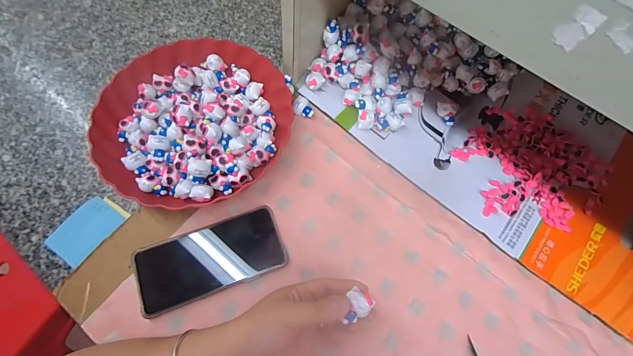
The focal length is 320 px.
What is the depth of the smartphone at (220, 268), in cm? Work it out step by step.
Opposite edges: (137, 287), (279, 234)
Actual size across the view ≈ 18.0 cm
Apparent size = √((279 − 137)² + (287 − 234)²) = 152 px
Depth = focal length × actual size / apparent size = 320 × 18.0 / 152 = 37.9 cm
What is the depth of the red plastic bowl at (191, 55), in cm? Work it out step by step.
Opposite edges: (90, 120), (293, 120)
Actual size across the view ≈ 27.0 cm
Apparent size = 293 − 90 = 203 px
Depth = focal length × actual size / apparent size = 320 × 27.0 / 203 = 42.6 cm
